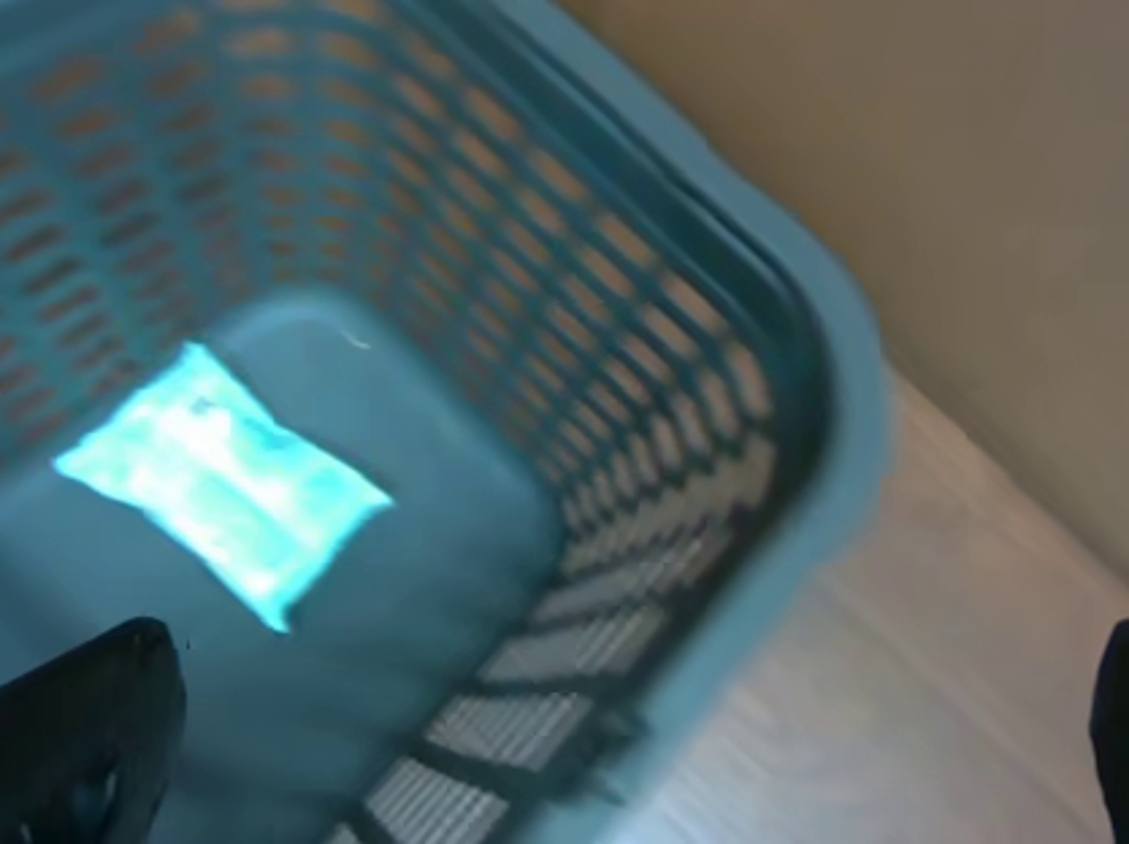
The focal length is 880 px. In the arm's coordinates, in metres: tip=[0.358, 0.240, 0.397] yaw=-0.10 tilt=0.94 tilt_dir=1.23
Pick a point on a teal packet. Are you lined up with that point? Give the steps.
Teal packet: pixel (236, 488)
Where the gripper would land, going straight down: (373, 753)
Error right in the picture: about -0.080 m
Error up in the picture: about 0.118 m
Picture right, in the arm's axes = (cos(yaw), sin(yaw)) = (cos(-0.10), sin(-0.10)) = (0.995, -0.100)
Picture up, in the arm's axes = (-sin(yaw), cos(yaw)) = (0.100, 0.995)
Move = error right * picture right + error up * picture up = -0.080 * (0.995, -0.100) + 0.118 * (0.100, 0.995) = (-0.068, 0.125) m
Target = tip + move = (0.358, 0.240) + (-0.068, 0.125) = (0.290, 0.365) m
Length of the move = sqrt((-0.068)^2 + 0.125^2) = 0.142 m
Lined up (within 0.02 m)? 0.142 >= 0.02, so no
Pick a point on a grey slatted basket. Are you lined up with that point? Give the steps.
Grey slatted basket: pixel (215, 114)
Where the gripper would land, going straight down: (373, 753)
Error right in the picture: about -0.100 m
Error up in the picture: about 0.225 m
Picture right, in the arm's axes = (cos(yaw), sin(yaw)) = (cos(-0.10), sin(-0.10)) = (0.995, -0.100)
Picture up, in the arm's axes = (-sin(yaw), cos(yaw)) = (0.100, 0.995)
Move = error right * picture right + error up * picture up = -0.100 * (0.995, -0.100) + 0.225 * (0.100, 0.995) = (-0.077, 0.234) m
Target = tip + move = (0.358, 0.240) + (-0.077, 0.234) = (0.281, 0.474) m
Length of the move = sqrt((-0.077)^2 + 0.234^2) = 0.246 m
Lined up (within 0.02 m)? 0.246 >= 0.02, so no
